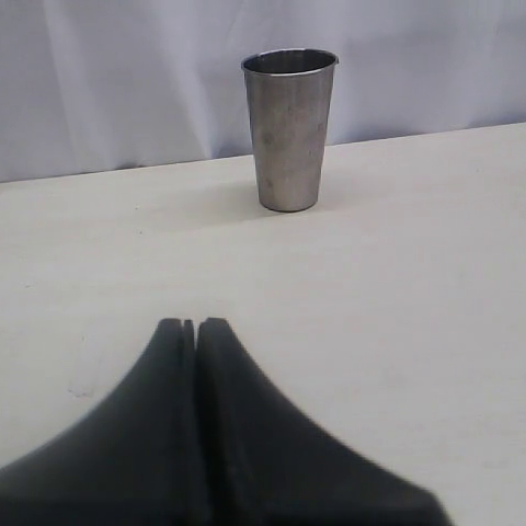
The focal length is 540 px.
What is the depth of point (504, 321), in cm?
38.5
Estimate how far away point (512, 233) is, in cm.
47.5
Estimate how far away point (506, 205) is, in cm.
51.7
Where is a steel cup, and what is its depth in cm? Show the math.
Location: (289, 130)
Edge pixels: (288, 49), (308, 207)
Apparent size = sqrt((308 - 288)^2 + (207 - 49)^2) = 159 px
Actual size: about 15.7 cm
Depth = focal length * actual size / apparent size = 540 * 15.7 / 159 = 53.3 cm
